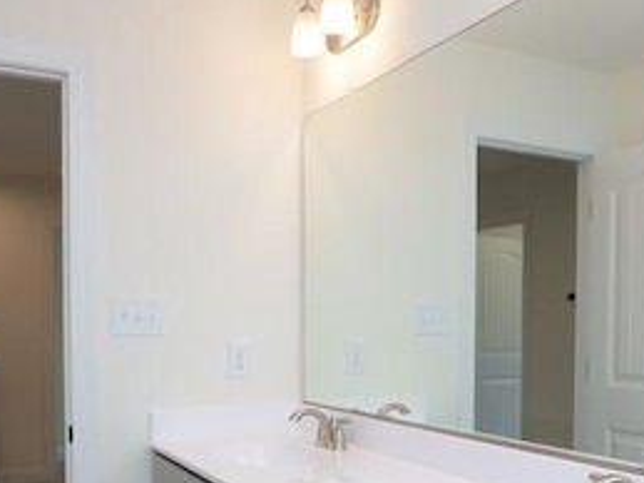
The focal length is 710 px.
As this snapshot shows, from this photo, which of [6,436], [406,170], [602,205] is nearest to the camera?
[602,205]

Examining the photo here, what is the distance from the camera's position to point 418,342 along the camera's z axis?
79.5 inches

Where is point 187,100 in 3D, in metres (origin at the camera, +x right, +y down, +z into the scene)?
(-0.43, -0.43, 2.38)

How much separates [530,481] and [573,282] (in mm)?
445

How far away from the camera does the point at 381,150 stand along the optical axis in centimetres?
222

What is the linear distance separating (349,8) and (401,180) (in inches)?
21.2

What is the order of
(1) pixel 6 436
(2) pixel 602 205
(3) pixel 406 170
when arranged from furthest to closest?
(1) pixel 6 436, (3) pixel 406 170, (2) pixel 602 205

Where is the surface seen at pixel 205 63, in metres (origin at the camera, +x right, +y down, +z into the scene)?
(-0.38, -0.56, 2.43)

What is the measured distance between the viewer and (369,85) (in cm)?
224

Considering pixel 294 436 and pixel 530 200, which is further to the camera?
pixel 294 436

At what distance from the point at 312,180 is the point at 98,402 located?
1.01 metres

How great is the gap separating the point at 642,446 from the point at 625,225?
439 millimetres

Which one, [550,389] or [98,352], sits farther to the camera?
[98,352]

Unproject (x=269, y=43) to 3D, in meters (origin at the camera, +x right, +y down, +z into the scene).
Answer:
(-0.18, -0.65, 2.54)

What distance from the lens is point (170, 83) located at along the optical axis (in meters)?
2.36

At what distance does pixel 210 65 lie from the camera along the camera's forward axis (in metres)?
2.43

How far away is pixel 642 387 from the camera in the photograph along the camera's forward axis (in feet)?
4.46

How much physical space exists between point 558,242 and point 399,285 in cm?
62

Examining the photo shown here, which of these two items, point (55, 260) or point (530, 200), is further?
point (55, 260)

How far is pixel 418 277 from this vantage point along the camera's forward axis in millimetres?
2076

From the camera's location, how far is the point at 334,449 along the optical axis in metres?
2.11

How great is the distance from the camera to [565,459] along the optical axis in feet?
4.64

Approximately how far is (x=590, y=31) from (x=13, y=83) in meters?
2.76
